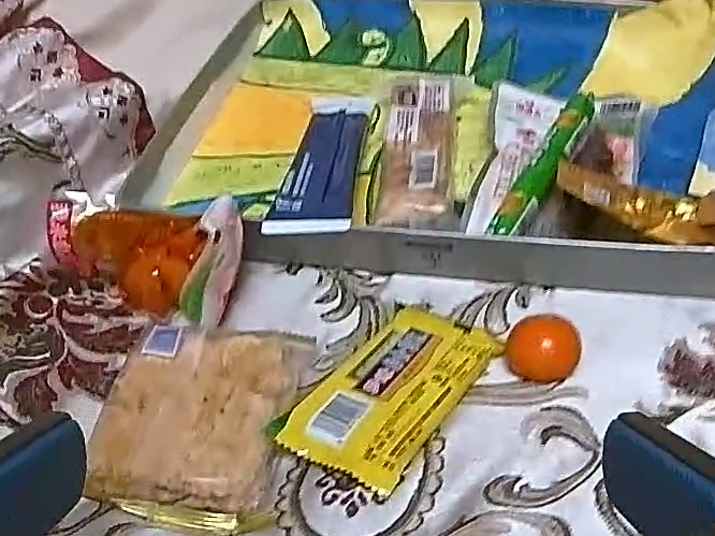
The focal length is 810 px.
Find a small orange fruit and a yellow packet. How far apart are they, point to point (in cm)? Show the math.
Small orange fruit: pixel (543, 348), depth: about 33.3 cm
Yellow packet: pixel (390, 400), depth: about 31.7 cm
Gap in the image plane: about 6.9 cm
Depth gap = 33.3 - 31.7 = 1.6 cm
Total distance = sqrt(gap in the image plane^2 + depth gap^2) = sqrt(6.9^2 + 1.6^2) = 7.1 cm
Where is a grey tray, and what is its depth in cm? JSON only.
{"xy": [506, 255], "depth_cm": 38.1}
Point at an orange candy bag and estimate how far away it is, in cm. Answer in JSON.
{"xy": [148, 255], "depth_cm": 38.9}
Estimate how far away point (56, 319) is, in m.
0.387
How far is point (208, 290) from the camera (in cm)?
36.5
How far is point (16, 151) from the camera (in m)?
0.448
